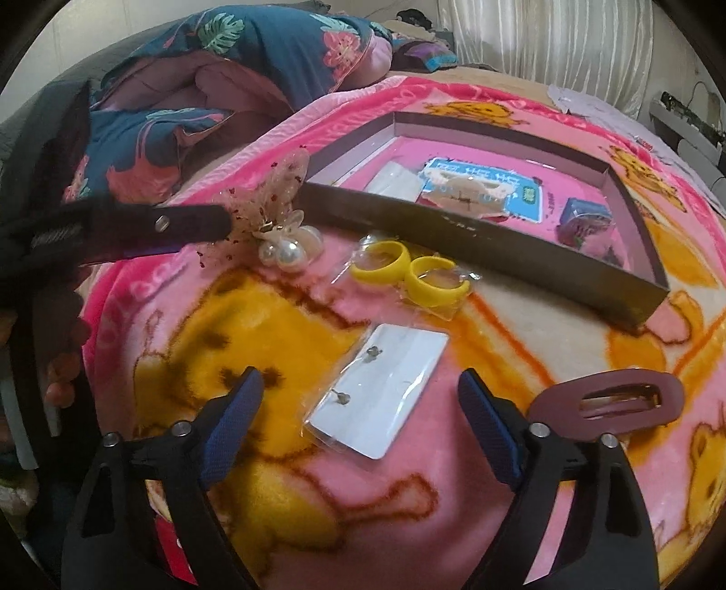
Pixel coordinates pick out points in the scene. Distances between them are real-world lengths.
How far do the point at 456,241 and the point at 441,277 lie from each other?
2.7cm

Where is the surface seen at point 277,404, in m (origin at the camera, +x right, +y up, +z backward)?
(-0.041, -0.052, -0.126)

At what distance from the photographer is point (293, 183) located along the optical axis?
0.176 meters

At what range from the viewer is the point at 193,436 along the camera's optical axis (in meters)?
0.064

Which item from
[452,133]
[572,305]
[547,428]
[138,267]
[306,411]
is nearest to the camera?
[547,428]

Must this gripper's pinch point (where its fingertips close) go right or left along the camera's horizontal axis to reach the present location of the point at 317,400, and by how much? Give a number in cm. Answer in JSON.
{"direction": "left", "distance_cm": 2.1}

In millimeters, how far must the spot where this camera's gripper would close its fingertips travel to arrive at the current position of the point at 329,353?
23

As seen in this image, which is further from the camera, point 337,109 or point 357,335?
point 337,109

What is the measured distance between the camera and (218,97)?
0.406 metres

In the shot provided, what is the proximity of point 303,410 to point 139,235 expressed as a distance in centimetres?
10.5

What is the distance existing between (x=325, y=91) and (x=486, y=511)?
619 millimetres

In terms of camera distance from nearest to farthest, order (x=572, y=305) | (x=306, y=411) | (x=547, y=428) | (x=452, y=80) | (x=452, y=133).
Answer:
(x=547, y=428), (x=306, y=411), (x=572, y=305), (x=452, y=133), (x=452, y=80)

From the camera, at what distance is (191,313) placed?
170 mm

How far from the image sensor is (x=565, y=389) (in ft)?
0.315

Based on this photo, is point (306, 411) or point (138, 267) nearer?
point (306, 411)

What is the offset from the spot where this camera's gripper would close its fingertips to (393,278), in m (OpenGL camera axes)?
(0.017, 0.047, -0.024)

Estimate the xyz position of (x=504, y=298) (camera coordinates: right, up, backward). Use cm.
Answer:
(8.7, 0.0, -15.3)

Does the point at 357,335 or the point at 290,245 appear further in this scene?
the point at 290,245

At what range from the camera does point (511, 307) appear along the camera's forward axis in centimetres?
14.9

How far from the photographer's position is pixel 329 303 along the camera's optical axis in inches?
6.50

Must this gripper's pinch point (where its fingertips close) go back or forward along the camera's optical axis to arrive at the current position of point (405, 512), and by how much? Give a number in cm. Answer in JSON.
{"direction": "back", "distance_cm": 4.1}

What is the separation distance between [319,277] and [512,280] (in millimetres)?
127

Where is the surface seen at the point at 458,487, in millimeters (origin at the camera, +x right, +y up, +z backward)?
(41, -79, -91)

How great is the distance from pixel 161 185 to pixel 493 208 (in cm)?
47.2

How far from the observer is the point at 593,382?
3.52 inches

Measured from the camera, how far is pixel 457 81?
0.733 m

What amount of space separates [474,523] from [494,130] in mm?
378
